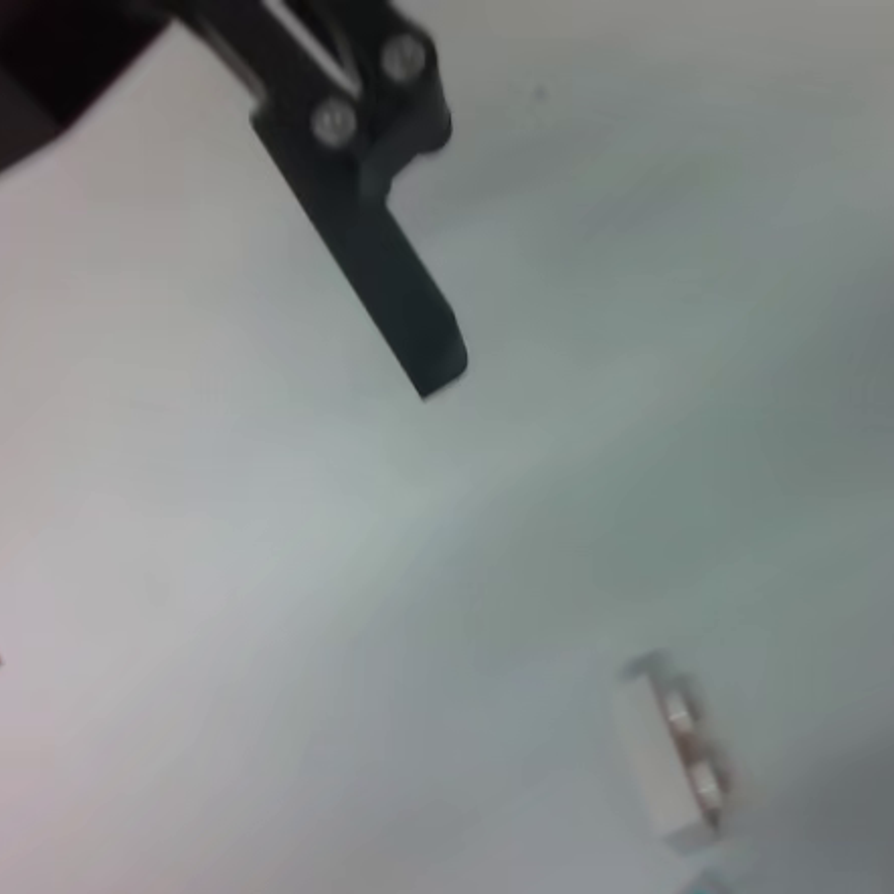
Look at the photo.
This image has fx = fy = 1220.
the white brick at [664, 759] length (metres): 0.04
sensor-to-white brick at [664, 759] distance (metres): 0.24
